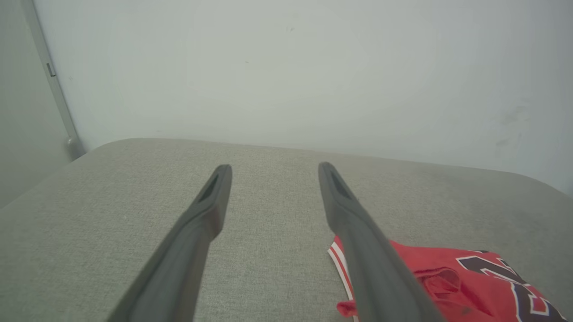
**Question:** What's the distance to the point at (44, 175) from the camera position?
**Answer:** 61.5 cm

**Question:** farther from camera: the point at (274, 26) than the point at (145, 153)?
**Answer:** yep

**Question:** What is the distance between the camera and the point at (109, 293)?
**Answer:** 19.9 cm

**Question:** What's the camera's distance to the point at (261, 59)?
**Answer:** 59.2 cm

